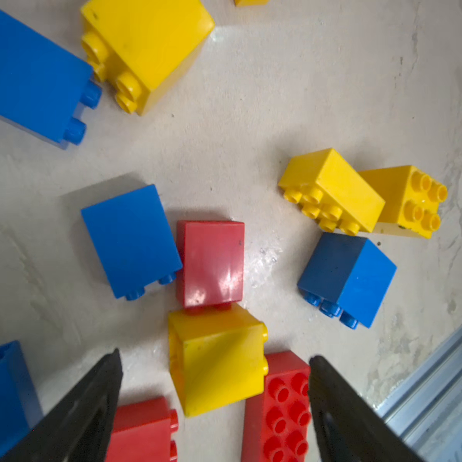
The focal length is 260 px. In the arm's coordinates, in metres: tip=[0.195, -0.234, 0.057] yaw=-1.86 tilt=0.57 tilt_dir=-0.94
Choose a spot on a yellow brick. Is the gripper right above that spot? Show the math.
Yellow brick: pixel (219, 368)
Going straight down, the gripper lands at: (199, 351)
Offset right in the picture ~ 0.010 m
Offset up in the picture ~ -0.009 m
Picture right, in the arm's axes = (cos(yaw), sin(yaw)) = (cos(-1.86), sin(-1.86)) = (-0.285, -0.958)
Picture up, in the arm's axes = (-sin(yaw), cos(yaw)) = (0.958, -0.285)
Move = offset right * picture right + offset up * picture up = 0.010 * (-0.285, -0.958) + (-0.009) * (0.958, -0.285) = (-0.011, -0.007) m
Goal = tip + move = (0.195, -0.234) + (-0.011, -0.007) = (0.184, -0.241) m
Length of the move = sqrt((-0.011)**2 + (-0.007)**2) = 0.013 m
Lined up (within 0.02 m)? 0.013 < 0.02, so yes
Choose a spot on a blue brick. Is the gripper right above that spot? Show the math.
Blue brick: pixel (11, 71)
Going straight down, the gripper lands at: (199, 351)
Offset right in the picture ~ -0.066 m
Offset up in the picture ~ 0.102 m
Picture right, in the arm's axes = (cos(yaw), sin(yaw)) = (cos(-1.86), sin(-1.86)) = (-0.285, -0.958)
Picture up, in the arm's axes = (-sin(yaw), cos(yaw)) = (0.958, -0.285)
Move = offset right * picture right + offset up * picture up = -0.066 * (-0.285, -0.958) + 0.102 * (0.958, -0.285) = (0.117, 0.034) m
Goal = tip + move = (0.195, -0.234) + (0.117, 0.034) = (0.312, -0.200) m
Length of the move = sqrt(0.117**2 + 0.034**2) = 0.122 m
Lined up (within 0.02 m)? 0.122 >= 0.02, so no
